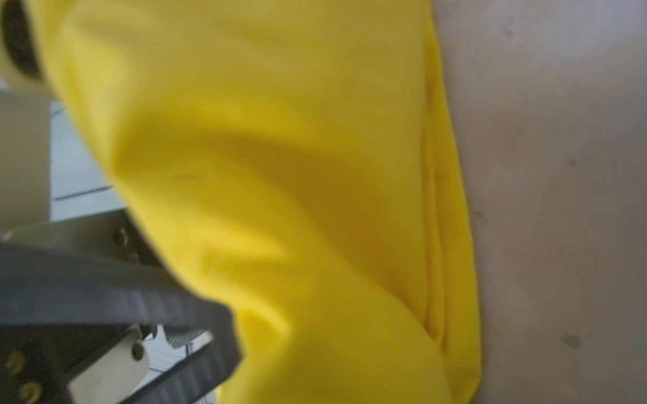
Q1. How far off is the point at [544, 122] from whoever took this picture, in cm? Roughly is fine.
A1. 7 cm

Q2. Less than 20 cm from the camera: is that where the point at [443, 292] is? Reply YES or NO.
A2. YES

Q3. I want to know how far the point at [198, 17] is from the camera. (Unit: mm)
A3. 56 mm

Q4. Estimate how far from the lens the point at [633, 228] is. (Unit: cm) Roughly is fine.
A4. 5 cm

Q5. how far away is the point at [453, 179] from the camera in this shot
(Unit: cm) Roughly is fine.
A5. 8 cm

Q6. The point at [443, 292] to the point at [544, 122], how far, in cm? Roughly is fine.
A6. 4 cm

